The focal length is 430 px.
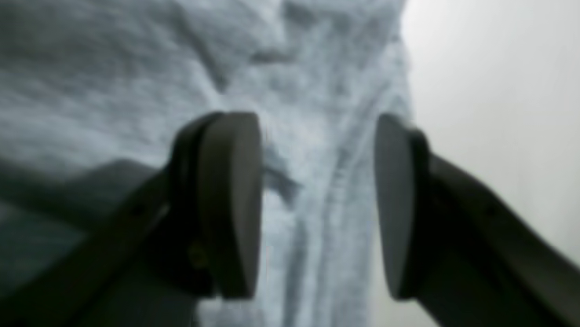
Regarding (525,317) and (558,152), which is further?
(558,152)

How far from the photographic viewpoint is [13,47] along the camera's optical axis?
0.397 feet

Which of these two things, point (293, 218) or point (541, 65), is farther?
point (541, 65)

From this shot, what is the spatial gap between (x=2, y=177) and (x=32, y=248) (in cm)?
2.0

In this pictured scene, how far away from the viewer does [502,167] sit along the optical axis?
0.23 meters

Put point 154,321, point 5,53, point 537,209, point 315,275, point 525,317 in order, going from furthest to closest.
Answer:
point 537,209 > point 315,275 > point 5,53 > point 154,321 > point 525,317

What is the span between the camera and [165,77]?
0.14 meters

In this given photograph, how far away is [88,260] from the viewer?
0.07 meters

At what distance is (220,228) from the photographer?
0.09 m

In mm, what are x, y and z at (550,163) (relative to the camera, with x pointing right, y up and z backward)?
(157, 0, -249)

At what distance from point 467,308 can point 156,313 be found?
2.28 inches

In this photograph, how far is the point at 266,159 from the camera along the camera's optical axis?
14.9cm

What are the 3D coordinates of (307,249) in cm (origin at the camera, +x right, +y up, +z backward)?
(0.7, -3.4, -16.8)

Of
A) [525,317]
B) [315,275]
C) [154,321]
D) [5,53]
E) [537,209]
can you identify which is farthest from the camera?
[537,209]

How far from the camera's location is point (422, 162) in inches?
3.41

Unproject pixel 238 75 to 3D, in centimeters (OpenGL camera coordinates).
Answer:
(-1.7, 2.9, -14.7)

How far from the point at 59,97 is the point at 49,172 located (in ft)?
0.07

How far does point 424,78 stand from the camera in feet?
0.66

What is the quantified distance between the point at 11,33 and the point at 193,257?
8.2 cm

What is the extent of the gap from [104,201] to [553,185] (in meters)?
0.25

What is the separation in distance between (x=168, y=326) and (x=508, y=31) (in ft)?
0.75

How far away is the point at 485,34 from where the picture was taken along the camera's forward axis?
0.722 ft

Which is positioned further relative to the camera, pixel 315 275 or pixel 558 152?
pixel 558 152
